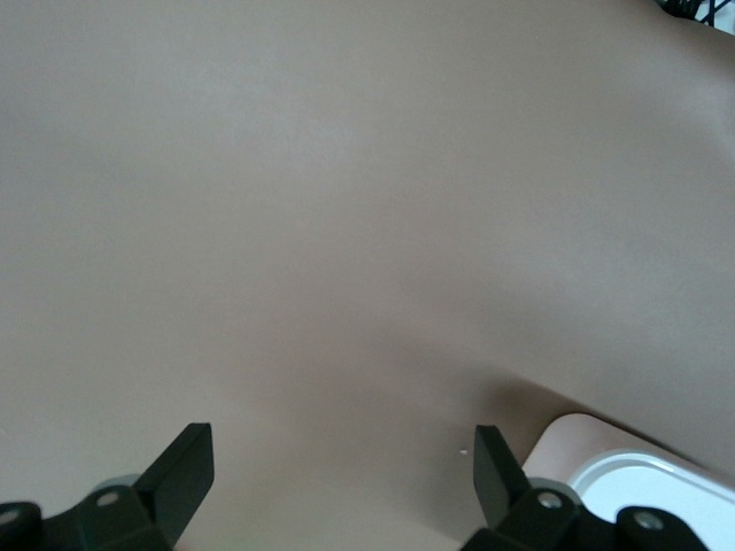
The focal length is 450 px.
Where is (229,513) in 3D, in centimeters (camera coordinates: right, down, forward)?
(-20.1, 33.1, 62.7)

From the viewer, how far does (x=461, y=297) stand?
1.846 ft

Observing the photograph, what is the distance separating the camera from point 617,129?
52.1 cm

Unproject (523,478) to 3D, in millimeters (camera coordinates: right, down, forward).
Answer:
(40, 52, 115)

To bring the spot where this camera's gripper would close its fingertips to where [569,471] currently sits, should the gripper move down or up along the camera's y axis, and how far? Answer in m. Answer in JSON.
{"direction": "down", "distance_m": 0.140}

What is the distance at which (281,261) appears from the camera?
559 mm

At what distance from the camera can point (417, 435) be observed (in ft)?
1.962

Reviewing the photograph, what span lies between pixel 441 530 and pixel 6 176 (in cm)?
73.6

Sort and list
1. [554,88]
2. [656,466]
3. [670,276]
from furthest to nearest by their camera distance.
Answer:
[670,276]
[554,88]
[656,466]

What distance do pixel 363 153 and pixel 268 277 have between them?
194 mm

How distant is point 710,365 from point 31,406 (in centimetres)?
90.5

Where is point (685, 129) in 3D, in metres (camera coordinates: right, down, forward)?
(0.370, -0.179, 0.520)

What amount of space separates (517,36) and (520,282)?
11.35 inches

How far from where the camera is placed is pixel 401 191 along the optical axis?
0.540 meters

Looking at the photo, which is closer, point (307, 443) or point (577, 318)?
point (577, 318)

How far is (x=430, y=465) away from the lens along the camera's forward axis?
1.987ft

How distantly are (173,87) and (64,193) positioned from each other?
0.192 m

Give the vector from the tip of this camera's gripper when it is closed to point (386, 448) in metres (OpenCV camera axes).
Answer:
(0.031, 0.165, 0.438)

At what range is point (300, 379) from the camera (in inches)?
23.11

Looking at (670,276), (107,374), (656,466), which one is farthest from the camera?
(107,374)

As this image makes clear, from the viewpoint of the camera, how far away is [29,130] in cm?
53.5

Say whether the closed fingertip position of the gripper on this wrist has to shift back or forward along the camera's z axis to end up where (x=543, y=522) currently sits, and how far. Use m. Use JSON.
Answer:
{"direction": "back", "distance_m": 0.068}

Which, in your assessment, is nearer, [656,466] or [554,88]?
[656,466]

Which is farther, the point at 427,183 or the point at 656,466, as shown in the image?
the point at 427,183

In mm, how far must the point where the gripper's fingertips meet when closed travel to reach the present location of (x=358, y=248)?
403

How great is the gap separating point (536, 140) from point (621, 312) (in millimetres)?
243

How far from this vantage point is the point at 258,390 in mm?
591
